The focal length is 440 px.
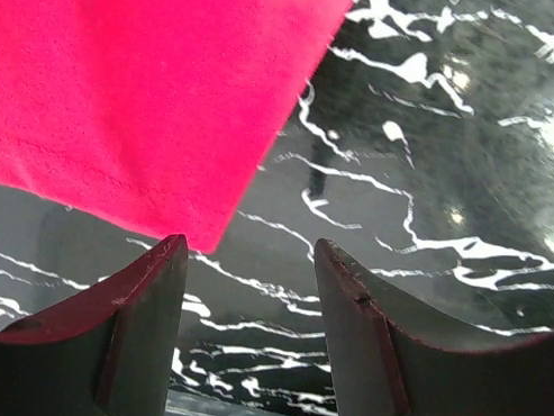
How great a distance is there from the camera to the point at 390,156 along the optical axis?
0.146 m

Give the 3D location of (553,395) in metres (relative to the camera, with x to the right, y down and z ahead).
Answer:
(0.025, 0.017, 0.041)

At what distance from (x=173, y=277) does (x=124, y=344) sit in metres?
0.048

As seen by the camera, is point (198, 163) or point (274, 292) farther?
point (274, 292)

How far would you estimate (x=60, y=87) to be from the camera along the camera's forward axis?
0.126 metres

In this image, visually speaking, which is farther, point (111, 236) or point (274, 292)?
point (274, 292)

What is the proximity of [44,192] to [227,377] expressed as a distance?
0.153 meters

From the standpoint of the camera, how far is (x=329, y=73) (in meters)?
0.126

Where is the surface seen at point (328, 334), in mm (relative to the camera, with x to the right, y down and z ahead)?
(15, 38, 133)

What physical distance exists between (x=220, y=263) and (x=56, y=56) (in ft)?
0.327

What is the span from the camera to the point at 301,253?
0.587 ft

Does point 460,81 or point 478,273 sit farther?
point 478,273

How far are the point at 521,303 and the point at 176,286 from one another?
0.156m

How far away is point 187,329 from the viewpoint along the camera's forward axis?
219mm

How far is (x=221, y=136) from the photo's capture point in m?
0.139

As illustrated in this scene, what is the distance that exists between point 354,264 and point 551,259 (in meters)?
0.107

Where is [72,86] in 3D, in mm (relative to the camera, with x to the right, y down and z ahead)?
(-61, -36, 126)

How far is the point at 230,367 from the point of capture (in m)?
0.243

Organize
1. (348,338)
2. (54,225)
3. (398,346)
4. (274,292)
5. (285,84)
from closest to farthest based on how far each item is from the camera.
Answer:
(398,346)
(348,338)
(285,84)
(54,225)
(274,292)

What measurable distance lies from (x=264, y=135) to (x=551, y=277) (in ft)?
0.453

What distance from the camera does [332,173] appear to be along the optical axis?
5.94 inches

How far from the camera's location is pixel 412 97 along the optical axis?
131 millimetres

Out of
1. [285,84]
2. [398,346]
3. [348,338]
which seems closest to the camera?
[398,346]
